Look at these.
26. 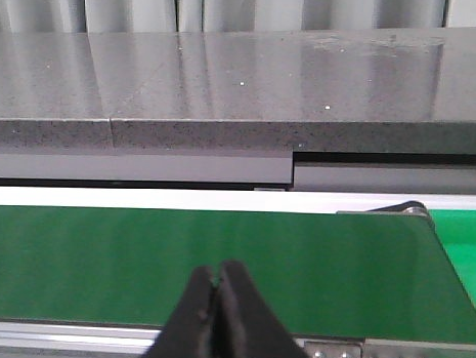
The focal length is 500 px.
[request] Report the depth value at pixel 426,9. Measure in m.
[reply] The estimated depth of pixel 426,9 from the camera is 1.140 m.
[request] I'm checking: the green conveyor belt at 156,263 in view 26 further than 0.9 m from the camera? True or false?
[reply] False.
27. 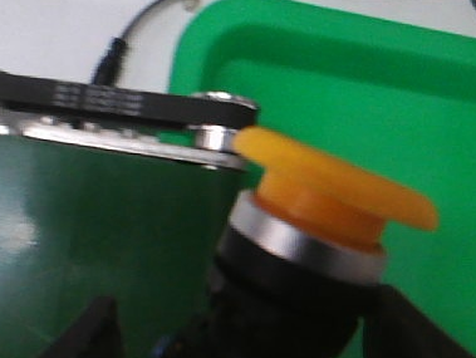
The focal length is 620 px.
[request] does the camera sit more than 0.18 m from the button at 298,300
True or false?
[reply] False.
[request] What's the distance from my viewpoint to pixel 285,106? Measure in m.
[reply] From the lens, pixel 285,106 is about 0.297 m away.
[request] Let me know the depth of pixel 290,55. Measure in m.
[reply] From the viewpoint of this photo, pixel 290,55 is 0.290 m away.
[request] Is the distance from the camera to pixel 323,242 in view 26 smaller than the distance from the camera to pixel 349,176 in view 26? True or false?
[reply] True.
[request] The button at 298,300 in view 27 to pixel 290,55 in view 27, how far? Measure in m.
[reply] The Euclidean distance from the button at 298,300 in view 27 to pixel 290,55 in view 27 measures 0.206 m.
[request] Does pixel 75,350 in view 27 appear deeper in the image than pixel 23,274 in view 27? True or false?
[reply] False.
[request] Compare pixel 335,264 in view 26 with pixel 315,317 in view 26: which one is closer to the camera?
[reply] Between pixel 315,317 in view 26 and pixel 335,264 in view 26, the nearer to the camera turns out to be pixel 315,317 in view 26.
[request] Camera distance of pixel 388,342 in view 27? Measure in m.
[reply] The camera is separated from pixel 388,342 in view 27 by 0.098 m.
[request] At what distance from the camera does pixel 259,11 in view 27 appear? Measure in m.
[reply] Looking through the camera, pixel 259,11 in view 27 is about 0.269 m away.
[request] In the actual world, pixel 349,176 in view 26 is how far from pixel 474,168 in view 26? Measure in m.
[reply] A string stretched from pixel 349,176 in view 26 to pixel 474,168 in view 26 would measure 0.141 m.
